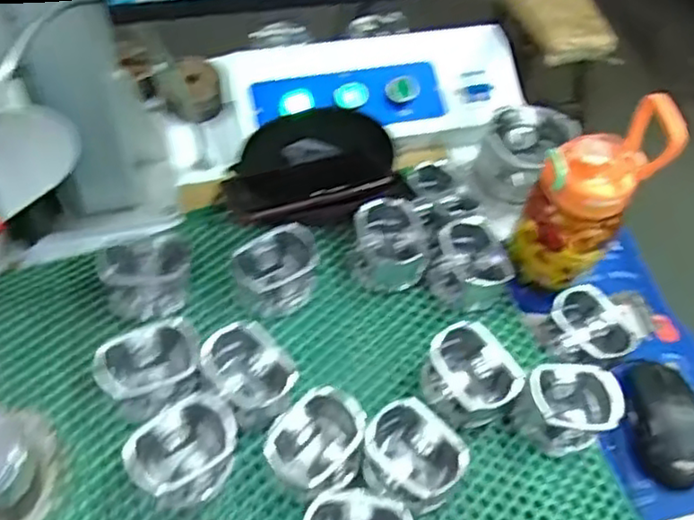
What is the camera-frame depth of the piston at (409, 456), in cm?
52.8
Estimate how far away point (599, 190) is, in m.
0.57
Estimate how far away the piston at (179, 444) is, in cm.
50.6
